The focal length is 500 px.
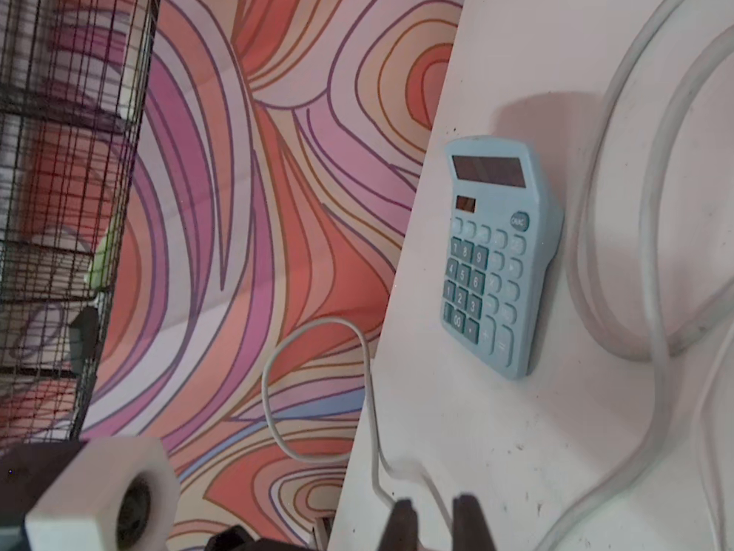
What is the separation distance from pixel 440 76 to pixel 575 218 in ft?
1.115

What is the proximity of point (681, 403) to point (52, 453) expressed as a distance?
24.0cm

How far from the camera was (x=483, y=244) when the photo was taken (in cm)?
35.7

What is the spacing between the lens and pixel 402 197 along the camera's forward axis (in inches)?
23.64

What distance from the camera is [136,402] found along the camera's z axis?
60.1 cm

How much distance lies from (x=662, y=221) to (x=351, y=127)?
39.1 cm

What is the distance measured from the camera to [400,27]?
1.769 ft

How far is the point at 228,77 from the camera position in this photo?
518 millimetres

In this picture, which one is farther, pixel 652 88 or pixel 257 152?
pixel 257 152

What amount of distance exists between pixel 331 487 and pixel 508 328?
1.524ft

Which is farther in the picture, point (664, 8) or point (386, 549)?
point (664, 8)

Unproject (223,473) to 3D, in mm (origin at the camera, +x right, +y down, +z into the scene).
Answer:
(-167, 221, 653)

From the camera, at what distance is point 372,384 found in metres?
0.580

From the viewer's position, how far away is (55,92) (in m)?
0.471

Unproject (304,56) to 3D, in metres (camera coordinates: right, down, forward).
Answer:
(-0.063, -0.216, 0.527)

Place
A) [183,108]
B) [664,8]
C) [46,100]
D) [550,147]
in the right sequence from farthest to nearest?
[183,108]
[46,100]
[550,147]
[664,8]

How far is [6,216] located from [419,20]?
0.433 m

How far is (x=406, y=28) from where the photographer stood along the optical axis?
1.777ft

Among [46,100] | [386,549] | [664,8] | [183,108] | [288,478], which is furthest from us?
[288,478]

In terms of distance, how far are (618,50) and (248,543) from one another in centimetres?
31.1

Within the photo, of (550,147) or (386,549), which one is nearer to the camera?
(386,549)

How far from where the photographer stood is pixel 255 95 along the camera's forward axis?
528mm

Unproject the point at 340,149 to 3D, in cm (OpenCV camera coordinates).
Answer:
(-2.7, -13.4, 56.7)
